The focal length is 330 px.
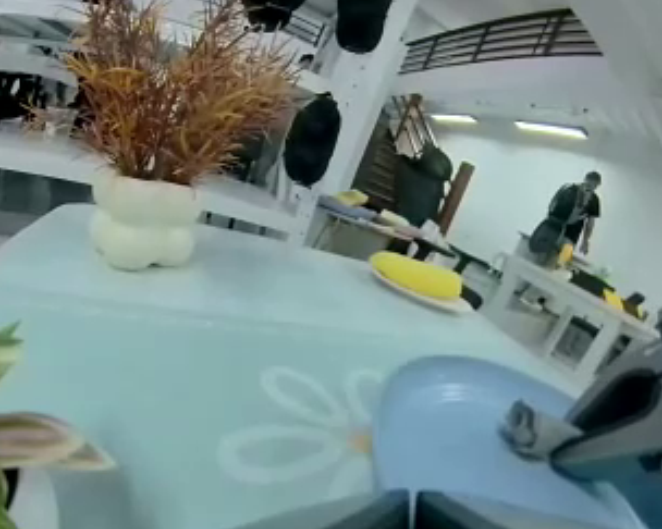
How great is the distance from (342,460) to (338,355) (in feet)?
0.370

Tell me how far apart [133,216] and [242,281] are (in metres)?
0.124

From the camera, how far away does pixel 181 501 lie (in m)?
0.113

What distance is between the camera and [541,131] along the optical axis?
161.46 inches

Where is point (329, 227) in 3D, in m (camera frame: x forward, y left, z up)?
(1.335, 0.006, 0.148)

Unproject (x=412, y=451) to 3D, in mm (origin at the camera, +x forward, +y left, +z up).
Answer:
(169, -45, -110)

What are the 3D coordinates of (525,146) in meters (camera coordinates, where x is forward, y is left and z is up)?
(4.372, -2.819, 1.899)

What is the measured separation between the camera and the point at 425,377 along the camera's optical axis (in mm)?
225

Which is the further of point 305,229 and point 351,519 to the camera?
point 305,229

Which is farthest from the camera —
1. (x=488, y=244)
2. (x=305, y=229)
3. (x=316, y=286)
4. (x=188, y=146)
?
(x=488, y=244)

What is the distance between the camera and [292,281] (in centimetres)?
40.1

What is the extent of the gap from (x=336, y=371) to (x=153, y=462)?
0.477 feet

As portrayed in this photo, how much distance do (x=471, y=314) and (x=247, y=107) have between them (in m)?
0.453

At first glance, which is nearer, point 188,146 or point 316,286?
point 188,146

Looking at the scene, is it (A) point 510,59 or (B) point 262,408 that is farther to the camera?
(A) point 510,59

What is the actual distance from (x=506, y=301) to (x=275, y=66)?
139.2cm

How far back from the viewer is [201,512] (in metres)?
0.111

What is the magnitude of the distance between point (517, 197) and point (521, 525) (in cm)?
518.9

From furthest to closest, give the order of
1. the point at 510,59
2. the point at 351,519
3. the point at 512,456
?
the point at 510,59
the point at 512,456
the point at 351,519

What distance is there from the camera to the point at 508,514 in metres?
0.063

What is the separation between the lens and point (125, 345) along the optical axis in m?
0.199

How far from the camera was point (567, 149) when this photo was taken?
380.3cm

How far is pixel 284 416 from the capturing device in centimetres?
18.1
